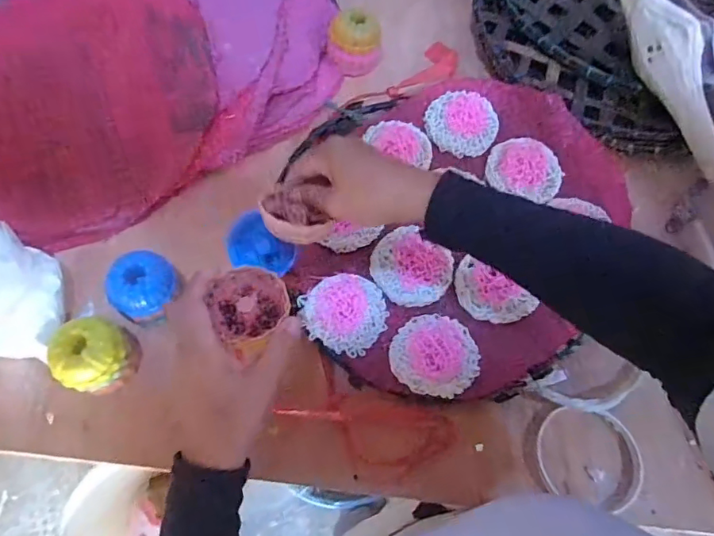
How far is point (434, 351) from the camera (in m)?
0.430
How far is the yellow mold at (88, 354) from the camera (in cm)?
43.6
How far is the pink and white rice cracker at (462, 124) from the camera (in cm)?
54.6
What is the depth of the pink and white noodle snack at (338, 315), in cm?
46.1
